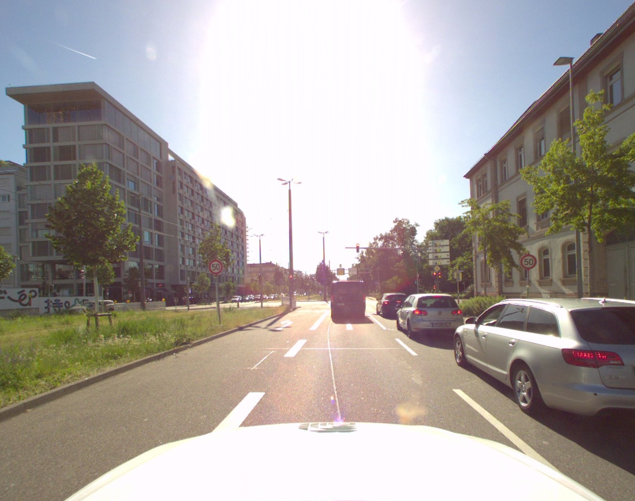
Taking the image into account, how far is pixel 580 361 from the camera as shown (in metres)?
3.46

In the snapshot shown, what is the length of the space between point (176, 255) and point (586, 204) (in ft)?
247

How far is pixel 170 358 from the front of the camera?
803 cm

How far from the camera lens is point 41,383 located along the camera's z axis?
219 inches

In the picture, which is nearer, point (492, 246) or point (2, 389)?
point (2, 389)

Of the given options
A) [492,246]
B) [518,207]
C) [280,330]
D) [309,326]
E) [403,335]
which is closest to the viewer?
[403,335]

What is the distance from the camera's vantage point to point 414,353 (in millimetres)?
8411

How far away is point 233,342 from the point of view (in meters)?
10.6

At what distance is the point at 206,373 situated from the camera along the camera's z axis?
21.1 feet

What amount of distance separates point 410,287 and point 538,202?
6576 centimetres

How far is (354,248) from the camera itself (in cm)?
3259

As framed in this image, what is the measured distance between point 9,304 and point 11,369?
37360 mm

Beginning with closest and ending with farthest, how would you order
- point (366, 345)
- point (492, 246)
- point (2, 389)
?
1. point (2, 389)
2. point (366, 345)
3. point (492, 246)

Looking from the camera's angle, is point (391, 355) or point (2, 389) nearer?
point (2, 389)

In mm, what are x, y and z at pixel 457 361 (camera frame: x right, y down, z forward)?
(2954, 2312, 7078)

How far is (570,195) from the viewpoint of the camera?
1212 centimetres

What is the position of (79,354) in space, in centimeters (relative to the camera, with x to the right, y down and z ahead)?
(-544, 236, 782)

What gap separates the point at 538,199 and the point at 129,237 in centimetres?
1409

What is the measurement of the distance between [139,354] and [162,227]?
73.5m

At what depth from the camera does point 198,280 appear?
72.2m

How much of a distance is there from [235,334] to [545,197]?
11965 mm

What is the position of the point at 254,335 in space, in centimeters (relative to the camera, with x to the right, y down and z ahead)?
(-224, 304, 1228)

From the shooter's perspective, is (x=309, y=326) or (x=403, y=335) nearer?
(x=403, y=335)
